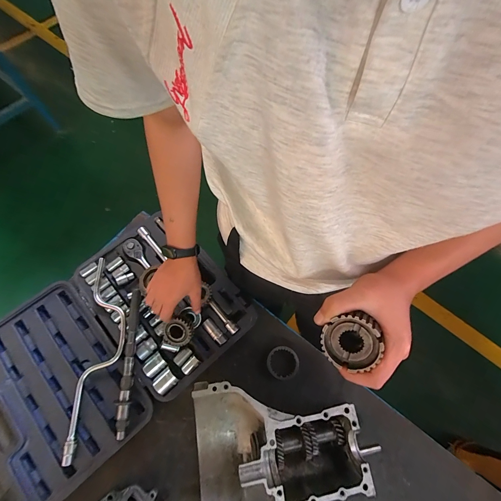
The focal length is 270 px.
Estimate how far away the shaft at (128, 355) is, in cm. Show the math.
Opposite edges: (137, 288), (120, 441)
Real span ≈ 32.5 cm
Span in pixels = √((137 − 120)² + (441 − 288)²) = 154 px
Depth = focal length × real span / span in pixels = 270 × 32.5 / 154 = 57.0 cm
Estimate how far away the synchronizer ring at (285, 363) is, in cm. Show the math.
Opposite edges: (282, 345), (282, 380)
Real span ≈ 7.9 cm
Span in pixels = 380 − 345 = 35 px
Depth = focal length × real span / span in pixels = 270 × 7.9 / 35 = 60.9 cm
